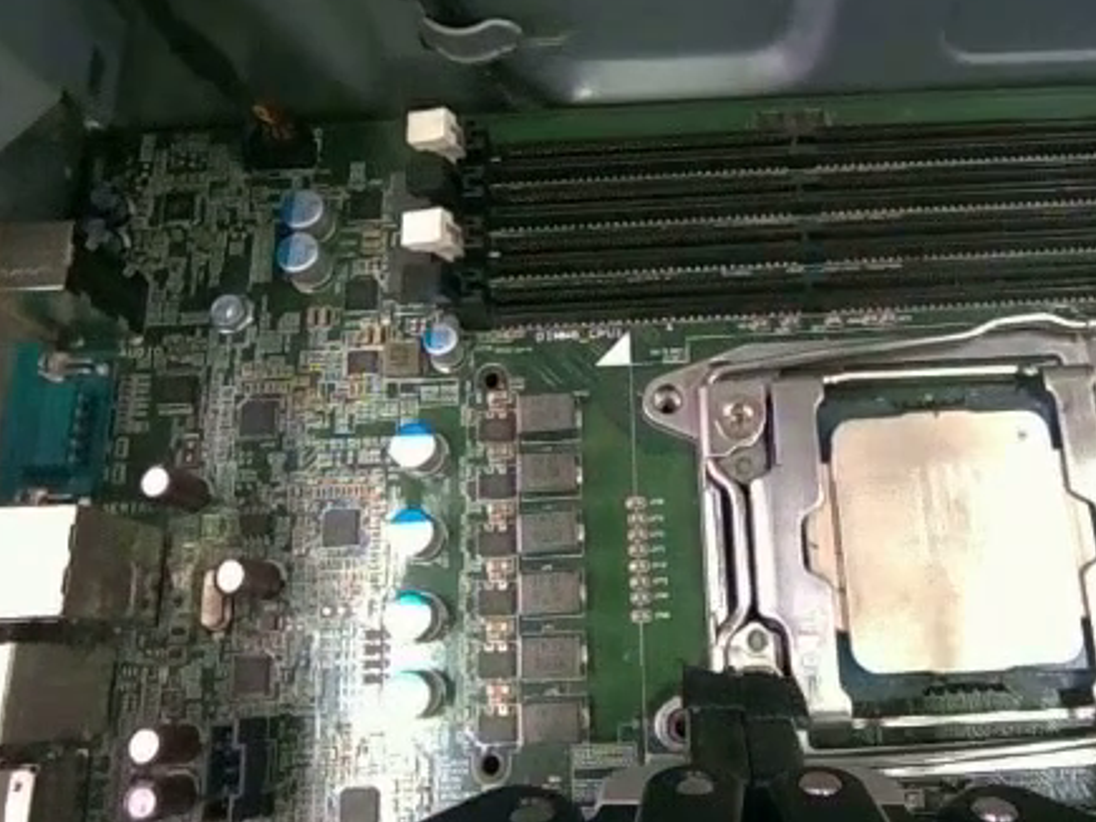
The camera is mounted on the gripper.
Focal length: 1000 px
Viewing this photo the right way up, on which side of the metal-framed socket seen at [736, 477] does the cpu seen at [946, 535] appear: left or right? right
Shifting the cpu seen at [946, 535] which way, right or left in the camera view, would widen the horizontal gap between it and the metal-framed socket seen at [736, 477]? right
